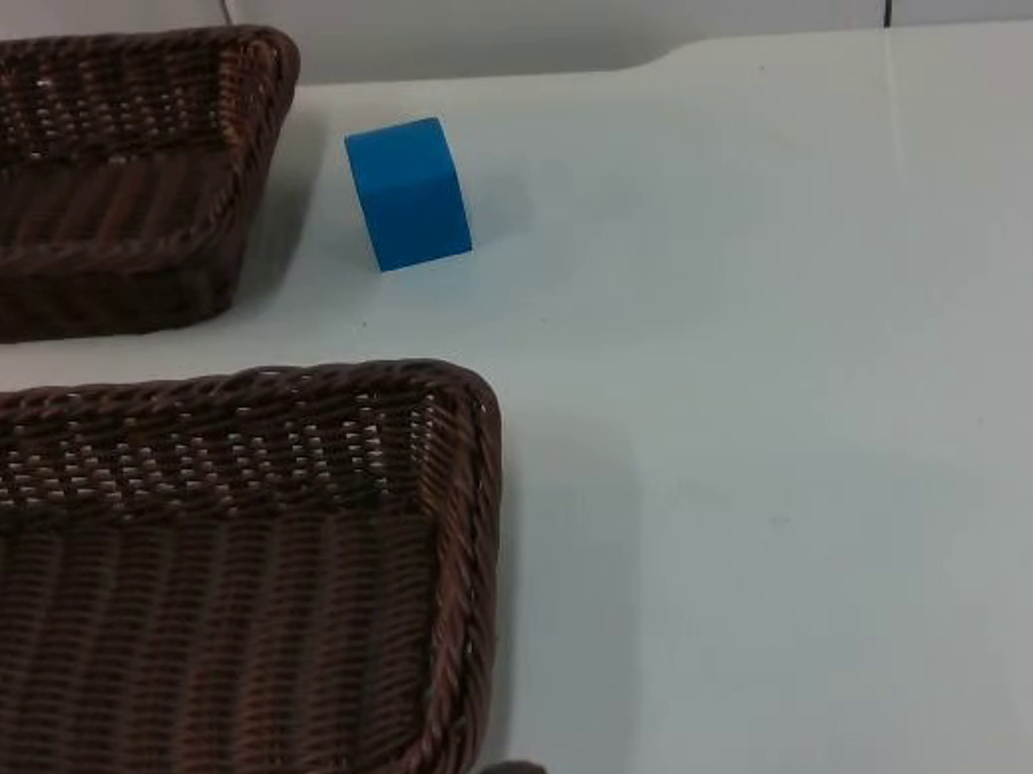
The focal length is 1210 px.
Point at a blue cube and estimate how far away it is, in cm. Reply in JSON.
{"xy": [407, 193], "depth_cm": 58.9}
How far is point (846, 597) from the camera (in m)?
0.466
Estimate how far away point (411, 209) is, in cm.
59.7
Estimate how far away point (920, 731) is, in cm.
42.7
